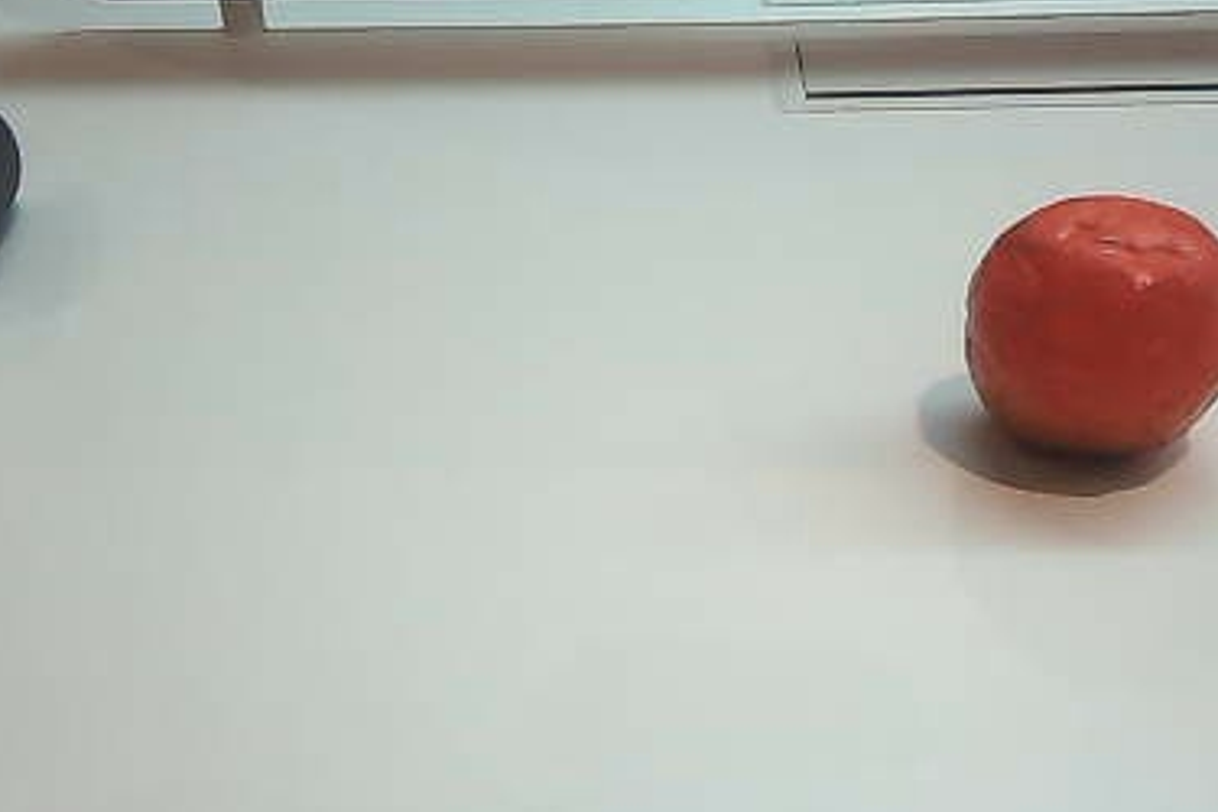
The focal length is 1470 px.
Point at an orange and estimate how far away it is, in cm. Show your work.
Position in the image: (1102, 326)
Opposite edges: (1102, 196), (1102, 453)
Apparent span = 453 − 196 = 257 px
Real span ≈ 7.1 cm
Distance from the camera = focal length × real span / apparent span = 1470 × 7.1 / 257 = 40.6 cm
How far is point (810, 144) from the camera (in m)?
0.662
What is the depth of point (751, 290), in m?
0.536
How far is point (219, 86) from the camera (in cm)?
76.3
